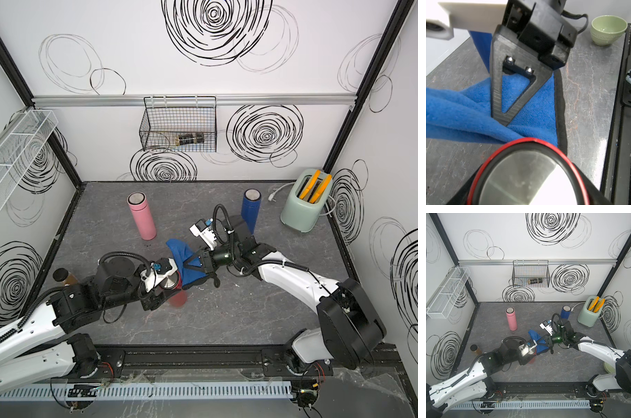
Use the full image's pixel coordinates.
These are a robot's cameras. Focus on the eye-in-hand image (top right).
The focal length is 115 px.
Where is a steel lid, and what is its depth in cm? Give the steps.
Location: (524, 177)
Edges: (478, 171), (579, 171)
Apparent size = 579 − 478 = 101 px
Actual size ≈ 5.9 cm
Depth = focal length × actual size / apparent size = 115 × 5.9 / 101 = 6.7 cm
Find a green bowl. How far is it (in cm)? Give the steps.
Location: (608, 29)
Edges: (608, 15), (608, 44)
Apparent size = 44 − 15 = 29 px
Actual size ≈ 11.6 cm
Depth = focal length × actual size / apparent size = 115 × 11.6 / 29 = 46.0 cm
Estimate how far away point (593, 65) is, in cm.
40.9
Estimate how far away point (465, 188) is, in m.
0.068
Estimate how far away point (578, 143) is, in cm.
28.9
